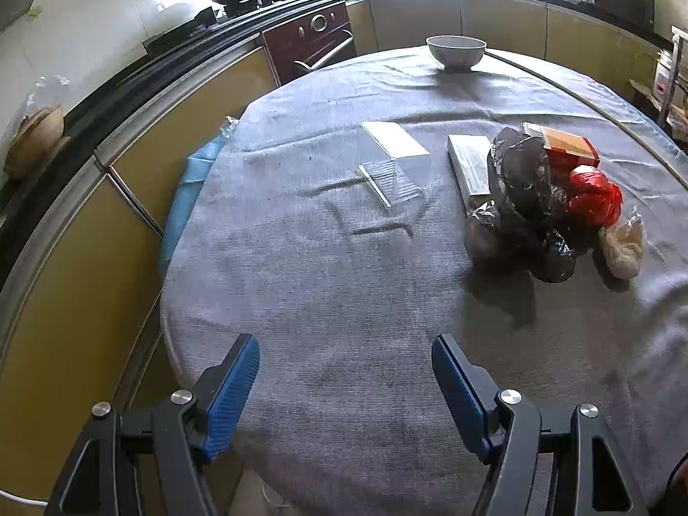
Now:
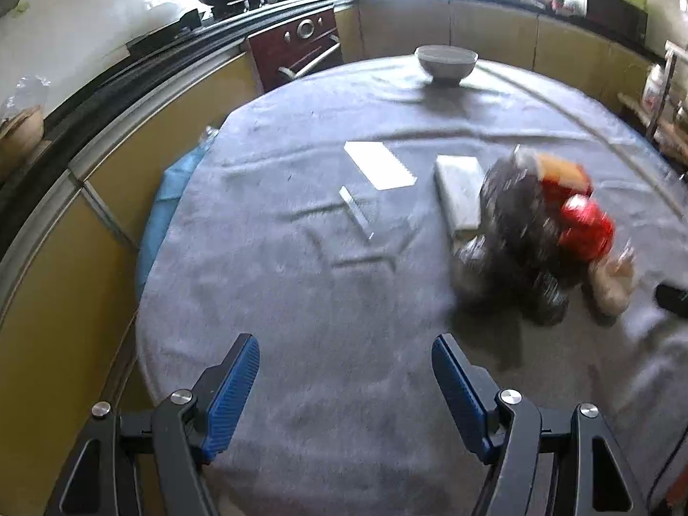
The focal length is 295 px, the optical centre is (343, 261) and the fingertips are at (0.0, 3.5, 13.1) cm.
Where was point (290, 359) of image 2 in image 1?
[311, 321]
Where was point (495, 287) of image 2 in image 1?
[507, 245]
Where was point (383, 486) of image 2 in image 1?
[402, 444]
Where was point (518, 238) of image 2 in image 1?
[525, 197]
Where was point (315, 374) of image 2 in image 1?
[337, 333]
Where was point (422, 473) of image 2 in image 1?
[442, 430]
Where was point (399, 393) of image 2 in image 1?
[419, 350]
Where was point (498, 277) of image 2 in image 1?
[509, 236]
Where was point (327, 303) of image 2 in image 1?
[347, 268]
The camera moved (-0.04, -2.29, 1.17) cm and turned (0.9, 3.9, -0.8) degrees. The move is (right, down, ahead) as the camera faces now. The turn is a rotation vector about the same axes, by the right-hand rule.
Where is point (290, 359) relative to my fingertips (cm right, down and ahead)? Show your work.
Same point in image 1: (311, 321)
Lens distortion: too large to triangulate
Estimated depth ≈ 19.8 cm
Right of the camera ≈ -3.7 cm
Down from the camera ≈ 6.9 cm
From the fingertips = (right, down, depth) − fingertips = (-3.7, 6.9, 19.8) − (0.0, 3.5, 13.1) = (-3.7, 3.4, 6.7) cm
Is that point where the fingertips would close? no
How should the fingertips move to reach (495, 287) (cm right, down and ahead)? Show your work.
Same point in image 1: (507, 245)
Lens distortion: too large to triangulate
Estimated depth ≈ 16.1 cm
Right of the camera ≈ 9.2 cm
Down from the camera ≈ 1.6 cm
From the fingertips = (right, down, depth) − fingertips = (9.2, 1.6, 16.1) − (0.0, 3.5, 13.1) = (9.2, -1.9, 3.0) cm
Is that point where the fingertips would close? no
